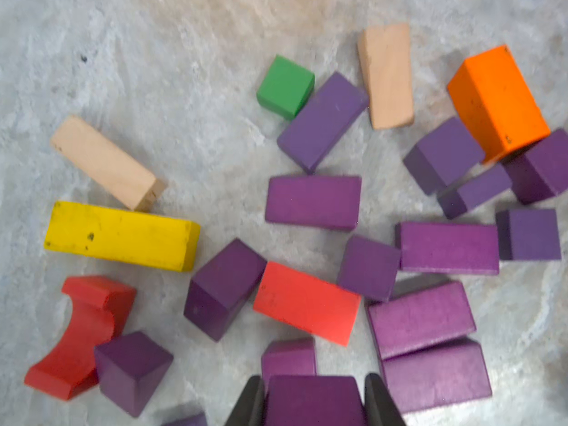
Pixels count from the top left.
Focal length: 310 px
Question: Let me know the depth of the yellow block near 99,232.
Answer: 18.9 cm

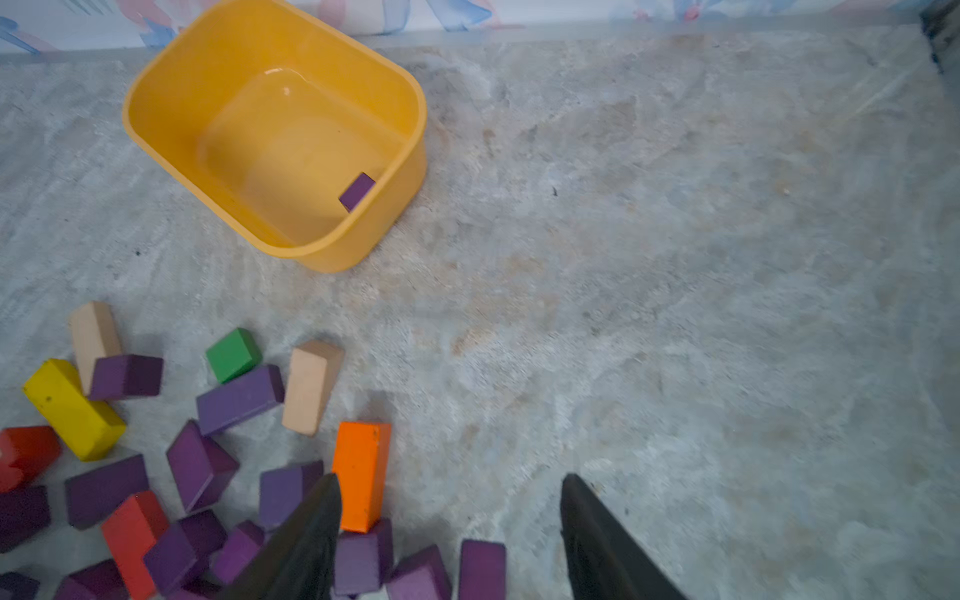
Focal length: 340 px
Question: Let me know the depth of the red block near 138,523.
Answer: 23.6 cm

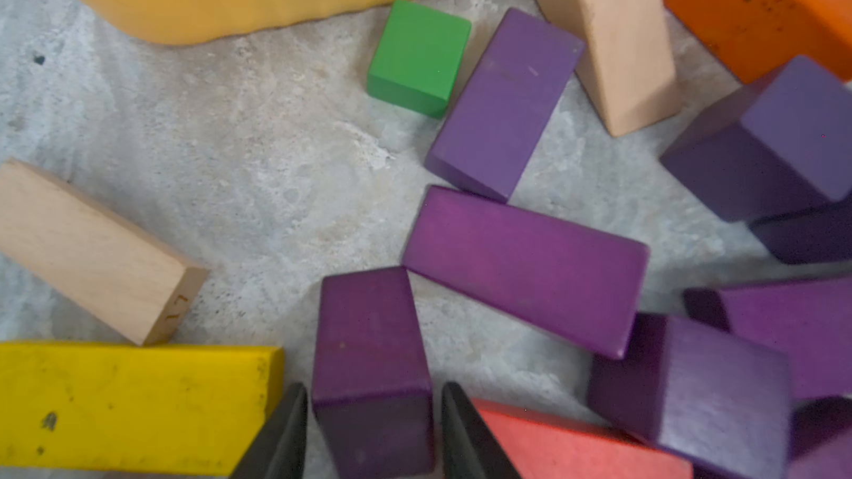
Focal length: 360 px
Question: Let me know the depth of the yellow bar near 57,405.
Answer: 10.0 cm

